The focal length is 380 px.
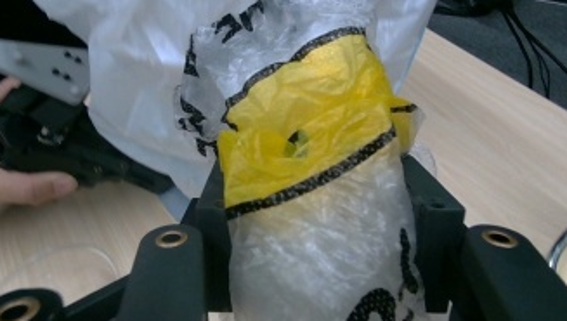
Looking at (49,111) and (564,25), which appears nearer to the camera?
(49,111)

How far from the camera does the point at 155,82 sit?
0.18 metres

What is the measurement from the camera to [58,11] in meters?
0.18

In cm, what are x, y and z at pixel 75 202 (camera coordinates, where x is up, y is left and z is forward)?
(-3.9, 19.4, 34.8)

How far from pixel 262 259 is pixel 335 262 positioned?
0.01m

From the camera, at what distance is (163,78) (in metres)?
0.18

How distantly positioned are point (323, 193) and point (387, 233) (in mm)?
14

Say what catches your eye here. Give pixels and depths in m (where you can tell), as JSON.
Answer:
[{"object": "crumpled clear wrapper", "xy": [311, 132]}, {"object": "bag", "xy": [129, 28], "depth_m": 0.156}]

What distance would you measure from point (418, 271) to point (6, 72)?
248mm

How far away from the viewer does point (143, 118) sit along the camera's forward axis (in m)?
0.21

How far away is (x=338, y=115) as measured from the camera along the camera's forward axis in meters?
0.08

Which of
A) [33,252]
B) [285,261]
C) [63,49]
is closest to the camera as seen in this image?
[285,261]

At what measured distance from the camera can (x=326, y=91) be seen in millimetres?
80

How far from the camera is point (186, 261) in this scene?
0.209 ft

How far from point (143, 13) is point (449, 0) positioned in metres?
1.77

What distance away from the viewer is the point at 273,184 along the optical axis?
0.07 m

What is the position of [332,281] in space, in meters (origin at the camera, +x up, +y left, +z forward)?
(-0.022, -0.009, 0.068)

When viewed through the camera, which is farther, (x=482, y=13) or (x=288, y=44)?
(x=482, y=13)
